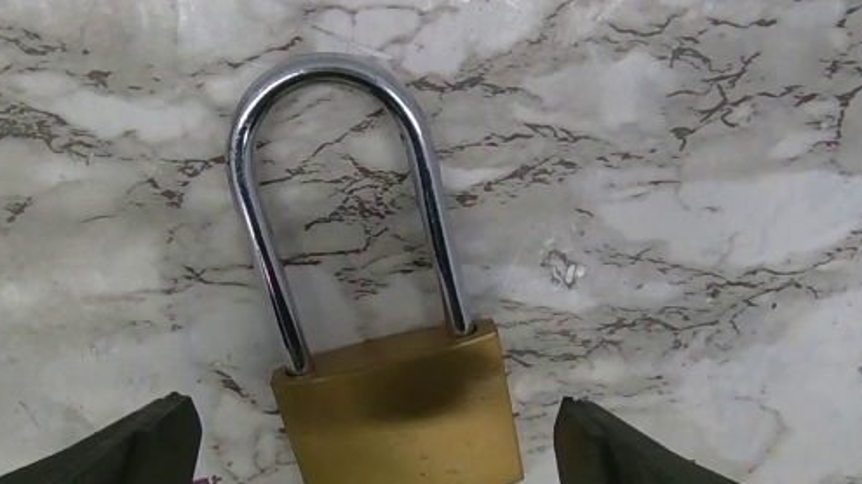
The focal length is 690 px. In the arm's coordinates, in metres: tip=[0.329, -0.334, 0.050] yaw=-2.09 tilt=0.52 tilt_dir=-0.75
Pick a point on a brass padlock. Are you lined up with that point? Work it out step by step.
Brass padlock: at (397, 420)
Spot straight below the gripper: (368, 377)
Offset right in the image ≈ 0.007 m
Offset up in the image ≈ -0.012 m
Image right, in the arm's axes = (cos(yaw), sin(yaw)) = (cos(-2.09), sin(-2.09)) = (-0.496, -0.868)
Image up, in the arm's axes = (-sin(yaw), cos(yaw)) = (0.868, -0.496)
Move = offset right × image right + offset up × image up = 0.007 × (-0.496, -0.868) + (-0.012) × (0.868, -0.496) = (-0.014, 0.000) m
Goal = tip + move = (0.329, -0.334) + (-0.014, 0.000) = (0.315, -0.334) m
Length of the move = √((-0.014)² + 0.000²) = 0.014 m
Lined up (within 0.02 m)? 0.014 < 0.02, so yes
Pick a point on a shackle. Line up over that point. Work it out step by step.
Shackle: at (298, 72)
Spot straight below the gripper: (368, 377)
Offset right in the image ≈ -0.013 m
Offset up in the image ≈ 0.070 m
Image right, in the arm's axes = (cos(yaw), sin(yaw)) = (cos(-2.09), sin(-2.09)) = (-0.496, -0.868)
Image up, in the arm's axes = (-sin(yaw), cos(yaw)) = (0.868, -0.496)
Move = offset right × image right + offset up × image up = -0.013 × (-0.496, -0.868) + 0.070 × (0.868, -0.496) = (0.067, -0.023) m
Goal = tip + move = (0.329, -0.334) + (0.067, -0.023) = (0.396, -0.357) m
Length of the move = √(0.067² + (-0.023)²) = 0.071 m
Lined up to begin with (within 0.02 m)? 0.071 ≥ 0.02, so no
